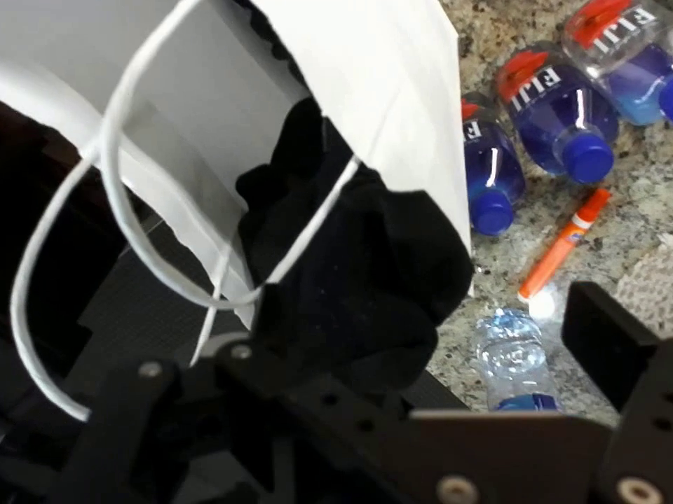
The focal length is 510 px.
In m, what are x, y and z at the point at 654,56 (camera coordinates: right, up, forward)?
(0.216, 0.134, 0.352)

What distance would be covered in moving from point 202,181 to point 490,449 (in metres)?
0.203

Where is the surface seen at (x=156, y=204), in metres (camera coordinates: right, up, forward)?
(-0.077, 0.021, 0.220)

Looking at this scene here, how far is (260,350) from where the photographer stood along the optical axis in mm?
117

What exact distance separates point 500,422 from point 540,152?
0.341 m

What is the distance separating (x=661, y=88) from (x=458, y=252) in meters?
0.236

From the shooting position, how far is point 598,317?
141 millimetres

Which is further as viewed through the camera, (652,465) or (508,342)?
(508,342)

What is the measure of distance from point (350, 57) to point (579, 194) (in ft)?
1.031

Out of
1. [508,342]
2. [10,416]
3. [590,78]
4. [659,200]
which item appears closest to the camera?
[590,78]

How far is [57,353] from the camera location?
3.389ft

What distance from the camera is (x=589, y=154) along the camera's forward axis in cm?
34.9

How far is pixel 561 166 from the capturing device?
388 mm

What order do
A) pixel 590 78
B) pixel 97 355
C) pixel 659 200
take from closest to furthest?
pixel 590 78 → pixel 659 200 → pixel 97 355

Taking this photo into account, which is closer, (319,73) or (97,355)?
(319,73)

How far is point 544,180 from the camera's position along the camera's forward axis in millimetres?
436

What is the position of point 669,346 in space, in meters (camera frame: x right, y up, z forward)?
(0.077, -0.022, 0.119)

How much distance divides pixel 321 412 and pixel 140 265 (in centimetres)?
187.4

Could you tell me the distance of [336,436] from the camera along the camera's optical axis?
0.082m

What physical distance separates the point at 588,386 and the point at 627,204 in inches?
9.83

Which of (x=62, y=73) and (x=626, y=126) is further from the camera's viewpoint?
(x=626, y=126)

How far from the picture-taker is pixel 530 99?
403 millimetres

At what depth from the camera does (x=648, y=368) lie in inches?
4.05
